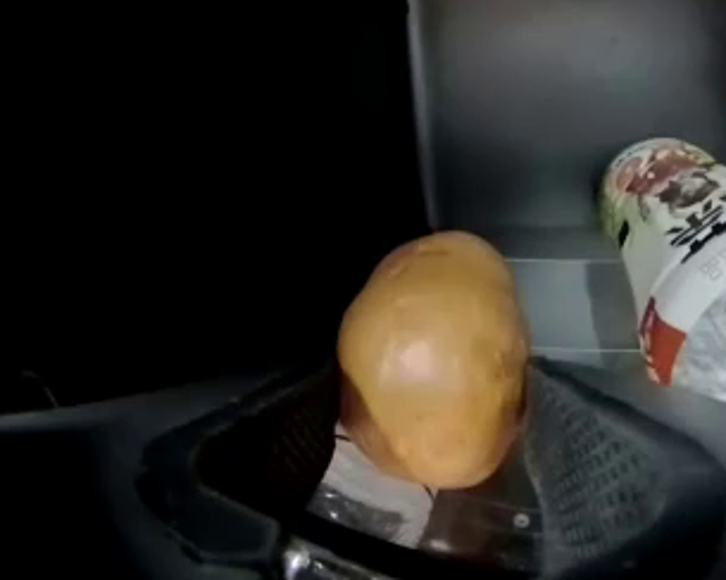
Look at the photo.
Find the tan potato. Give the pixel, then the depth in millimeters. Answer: (432, 352), 79 millimetres
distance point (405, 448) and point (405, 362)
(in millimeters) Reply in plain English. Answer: Approximately 22 millimetres.
